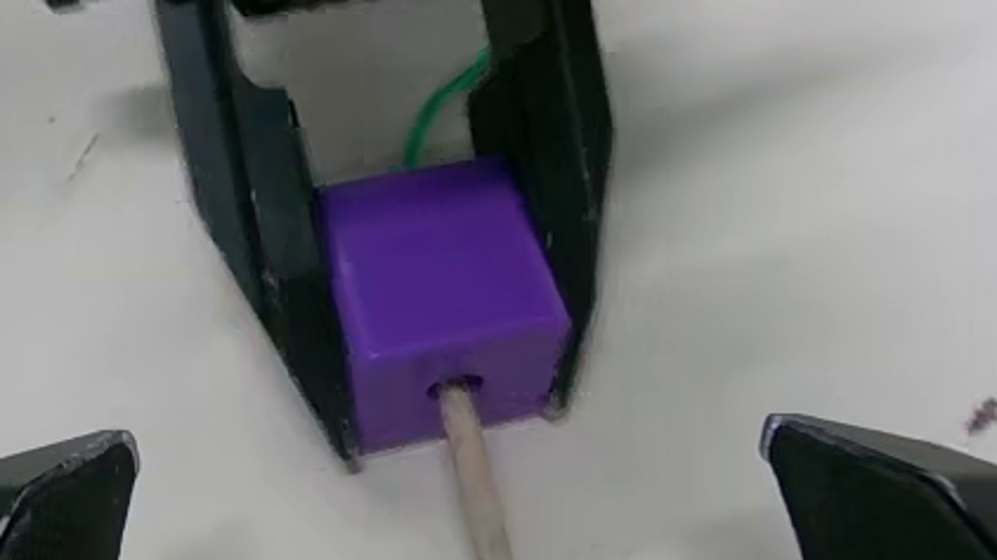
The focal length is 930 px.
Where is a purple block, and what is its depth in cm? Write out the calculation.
Location: (445, 291)
Opposite edges: (341, 319), (552, 282)
Apparent span = sqrt((552 - 341)**2 + (319 - 282)**2) = 214 px
Actual span ~ 2.9 cm
Distance from the camera = focal length * actual span / apparent span = 930 * 2.9 / 214 = 12.6 cm
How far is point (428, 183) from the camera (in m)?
0.14
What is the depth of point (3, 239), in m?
0.17
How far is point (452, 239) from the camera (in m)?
0.13
